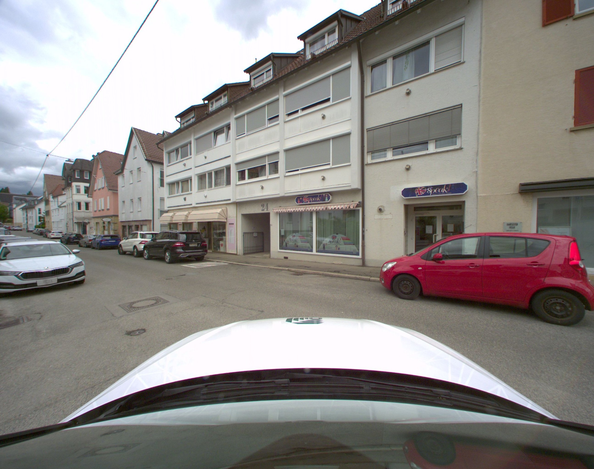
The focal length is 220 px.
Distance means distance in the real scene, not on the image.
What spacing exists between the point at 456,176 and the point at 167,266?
507 inches

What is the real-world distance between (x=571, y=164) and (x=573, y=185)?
0.64 metres

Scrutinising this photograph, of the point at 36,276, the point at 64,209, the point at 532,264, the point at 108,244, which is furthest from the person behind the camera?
the point at 64,209

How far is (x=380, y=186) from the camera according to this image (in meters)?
9.05

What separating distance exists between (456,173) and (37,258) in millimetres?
13544

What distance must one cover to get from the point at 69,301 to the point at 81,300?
0.21 m

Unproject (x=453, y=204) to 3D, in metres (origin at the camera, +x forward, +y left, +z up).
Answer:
(8.72, -5.98, 1.12)

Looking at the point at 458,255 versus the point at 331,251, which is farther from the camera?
the point at 331,251

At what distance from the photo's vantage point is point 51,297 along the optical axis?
598cm

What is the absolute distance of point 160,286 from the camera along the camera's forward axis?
6780mm

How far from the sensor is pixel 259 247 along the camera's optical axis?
51.0 ft

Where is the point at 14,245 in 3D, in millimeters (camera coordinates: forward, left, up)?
(7102, 9160, -375)

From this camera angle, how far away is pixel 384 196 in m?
8.95

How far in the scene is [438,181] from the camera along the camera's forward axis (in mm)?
7874

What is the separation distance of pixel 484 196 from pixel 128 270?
14060 mm

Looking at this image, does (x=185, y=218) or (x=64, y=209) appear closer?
(x=185, y=218)

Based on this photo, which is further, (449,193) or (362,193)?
(362,193)

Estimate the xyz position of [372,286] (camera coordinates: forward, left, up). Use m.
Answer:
(6.73, -2.16, -1.59)

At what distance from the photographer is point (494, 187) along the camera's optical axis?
6970mm

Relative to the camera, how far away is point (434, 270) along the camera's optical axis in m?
4.86

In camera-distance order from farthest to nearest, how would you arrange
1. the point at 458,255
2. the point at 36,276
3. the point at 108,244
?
1. the point at 108,244
2. the point at 36,276
3. the point at 458,255

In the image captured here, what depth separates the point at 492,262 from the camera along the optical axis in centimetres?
428

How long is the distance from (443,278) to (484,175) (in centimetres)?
463
